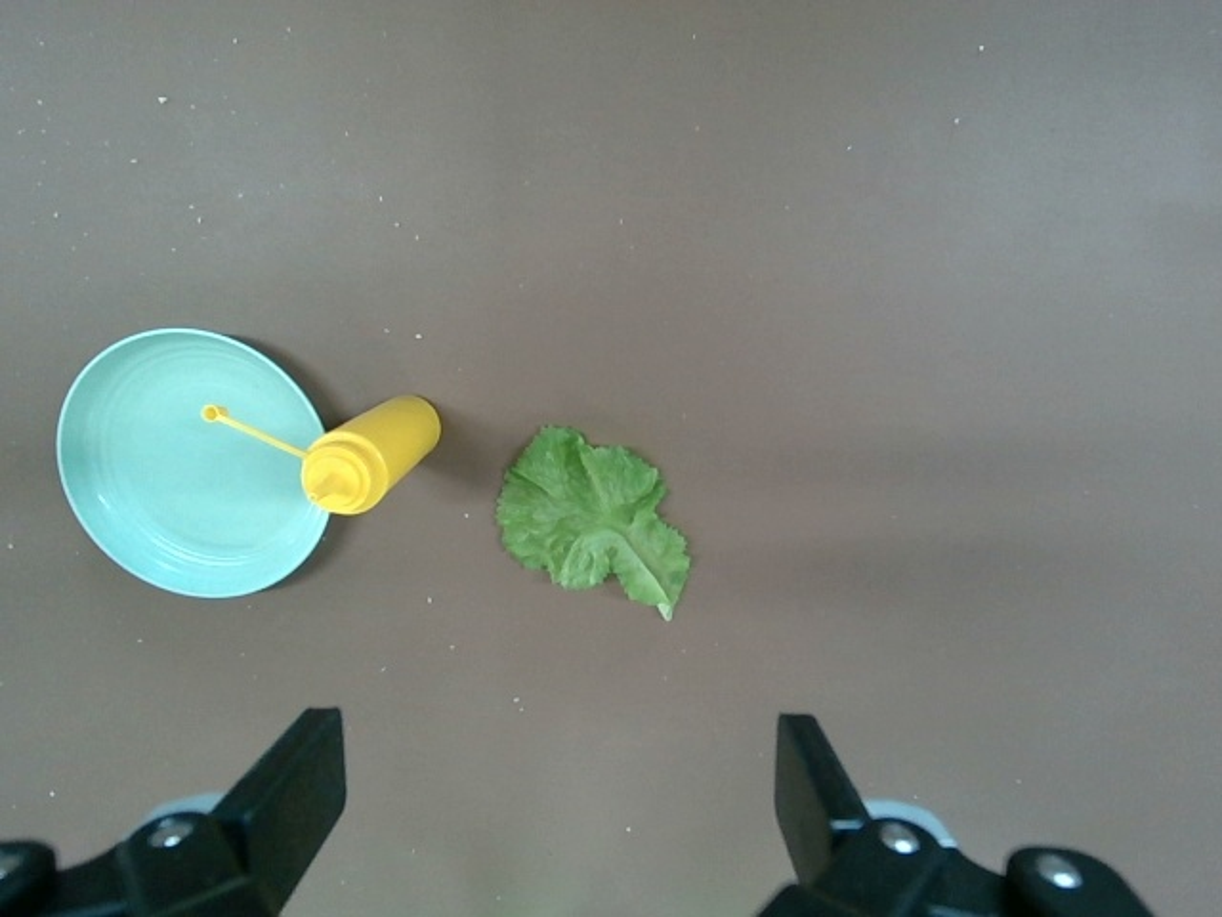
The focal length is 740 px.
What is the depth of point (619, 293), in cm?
51.8
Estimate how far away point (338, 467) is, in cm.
39.3
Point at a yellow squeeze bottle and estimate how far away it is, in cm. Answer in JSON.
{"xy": [373, 457], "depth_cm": 40.7}
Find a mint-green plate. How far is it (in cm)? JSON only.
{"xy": [182, 459], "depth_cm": 54.5}
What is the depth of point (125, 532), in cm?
54.6
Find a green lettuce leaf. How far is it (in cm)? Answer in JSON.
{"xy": [589, 516], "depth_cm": 54.7}
